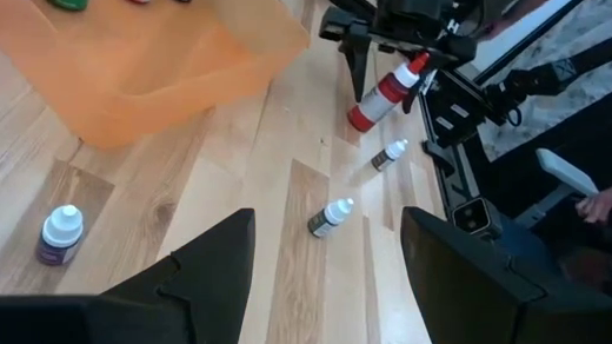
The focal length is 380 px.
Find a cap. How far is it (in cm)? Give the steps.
Position in the image: (62, 226)
Opposite edges: (44, 226), (81, 226)
Size in the image = 81 - 44 = 37 px
Actual size ≈ 1.9 cm
Distance = focal length × actual size / size in the image = 380 × 1.9 / 37 = 19.5 cm
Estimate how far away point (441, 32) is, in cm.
44.8
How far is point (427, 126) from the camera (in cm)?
63.9
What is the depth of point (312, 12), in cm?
64.4
